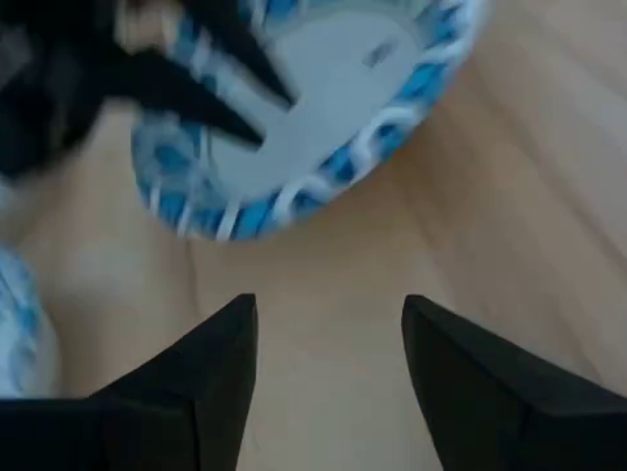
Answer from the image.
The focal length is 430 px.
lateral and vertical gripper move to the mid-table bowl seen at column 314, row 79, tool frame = 0.3 centimeters right / 5.5 centimeters up
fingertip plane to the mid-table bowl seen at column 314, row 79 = 16.1 centimeters
